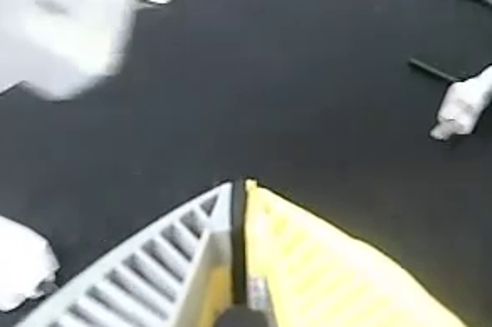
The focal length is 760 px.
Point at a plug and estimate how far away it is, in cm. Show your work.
Pixel: (467, 98)
Edge pixels: (448, 88), (483, 111)
Span in pixels = √((483 − 448)² + (111 − 88)²) = 42 px
Real span ≈ 1.9 cm
Distance from the camera = focal length × real span ÷ span in pixels = 760 × 1.9 ÷ 42 = 34.4 cm
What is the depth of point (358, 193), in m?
0.327
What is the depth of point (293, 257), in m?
0.109
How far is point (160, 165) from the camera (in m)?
0.379
